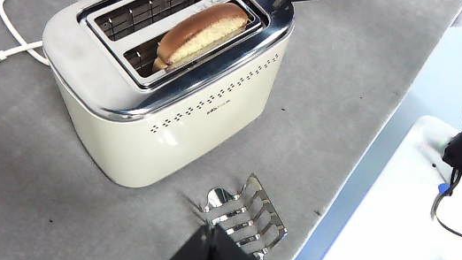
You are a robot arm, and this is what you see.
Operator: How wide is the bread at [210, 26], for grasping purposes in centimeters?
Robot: 3.7 centimeters.
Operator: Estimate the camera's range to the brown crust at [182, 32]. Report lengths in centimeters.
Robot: 39.2 centimeters.
